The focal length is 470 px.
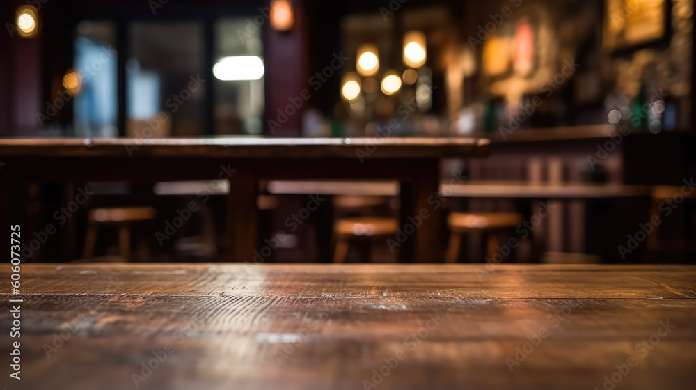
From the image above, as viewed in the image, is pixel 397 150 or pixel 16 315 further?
pixel 397 150

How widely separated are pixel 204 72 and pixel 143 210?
3817 millimetres

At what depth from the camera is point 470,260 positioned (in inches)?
174

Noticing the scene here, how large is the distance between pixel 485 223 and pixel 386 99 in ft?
17.2

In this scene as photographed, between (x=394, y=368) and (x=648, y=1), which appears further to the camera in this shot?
(x=648, y=1)

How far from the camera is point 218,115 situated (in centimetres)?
725

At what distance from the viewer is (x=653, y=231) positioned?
132 inches

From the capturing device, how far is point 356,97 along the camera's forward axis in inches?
308

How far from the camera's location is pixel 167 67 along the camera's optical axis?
10797mm

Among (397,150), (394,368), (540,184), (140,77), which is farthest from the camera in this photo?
(140,77)

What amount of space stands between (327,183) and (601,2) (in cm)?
342

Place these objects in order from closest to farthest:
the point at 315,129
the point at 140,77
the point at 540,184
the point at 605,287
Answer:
the point at 605,287
the point at 540,184
the point at 315,129
the point at 140,77

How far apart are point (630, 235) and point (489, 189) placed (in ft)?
3.79

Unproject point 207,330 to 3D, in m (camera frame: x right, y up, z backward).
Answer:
(-0.18, -0.18, -0.62)

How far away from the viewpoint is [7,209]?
1626mm

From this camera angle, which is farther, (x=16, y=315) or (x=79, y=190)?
(x=79, y=190)

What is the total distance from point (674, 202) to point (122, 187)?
5.05 metres

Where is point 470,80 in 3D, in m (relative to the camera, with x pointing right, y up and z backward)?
(1.77, 1.65, -6.82)

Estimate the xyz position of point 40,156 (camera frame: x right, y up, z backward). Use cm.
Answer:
(-103, 13, -158)

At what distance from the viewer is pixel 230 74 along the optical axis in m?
9.88

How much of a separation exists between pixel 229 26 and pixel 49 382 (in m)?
8.23

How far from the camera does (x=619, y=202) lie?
3.03 meters

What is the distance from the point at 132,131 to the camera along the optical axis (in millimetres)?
3975
